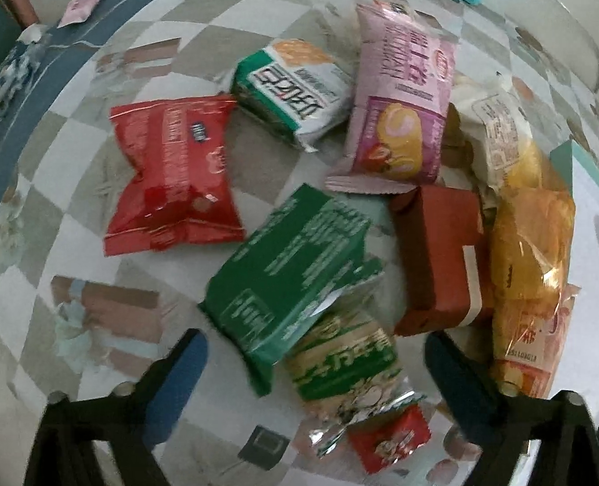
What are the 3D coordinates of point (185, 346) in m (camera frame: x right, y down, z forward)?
(-0.039, 0.034, 0.083)

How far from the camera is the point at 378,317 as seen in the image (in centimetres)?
13.2

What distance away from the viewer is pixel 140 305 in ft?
0.418

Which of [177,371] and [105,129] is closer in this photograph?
[177,371]

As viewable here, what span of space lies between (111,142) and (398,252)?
195mm

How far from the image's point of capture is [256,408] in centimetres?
11.9

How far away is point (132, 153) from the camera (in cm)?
10.9

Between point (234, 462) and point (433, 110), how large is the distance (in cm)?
20.7

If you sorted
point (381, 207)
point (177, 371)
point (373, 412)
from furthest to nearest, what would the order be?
point (381, 207)
point (373, 412)
point (177, 371)

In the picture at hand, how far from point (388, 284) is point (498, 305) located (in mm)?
61

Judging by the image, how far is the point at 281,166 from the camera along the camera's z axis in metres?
0.146

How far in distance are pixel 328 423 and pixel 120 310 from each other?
0.124 m

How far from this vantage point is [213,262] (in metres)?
0.134

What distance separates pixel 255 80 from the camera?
4.92 inches

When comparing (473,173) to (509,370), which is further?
(473,173)

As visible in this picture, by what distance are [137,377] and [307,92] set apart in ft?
0.578

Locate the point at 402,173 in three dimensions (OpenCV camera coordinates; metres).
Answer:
(0.051, -0.035, 0.127)

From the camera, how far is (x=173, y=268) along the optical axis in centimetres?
13.3

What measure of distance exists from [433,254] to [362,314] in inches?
1.64

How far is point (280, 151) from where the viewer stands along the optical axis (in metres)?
0.147

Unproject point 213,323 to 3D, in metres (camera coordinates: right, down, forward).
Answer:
(-0.035, 0.032, 0.105)

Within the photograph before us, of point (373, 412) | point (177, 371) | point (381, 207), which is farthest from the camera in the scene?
point (381, 207)

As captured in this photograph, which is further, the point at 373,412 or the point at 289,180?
the point at 289,180
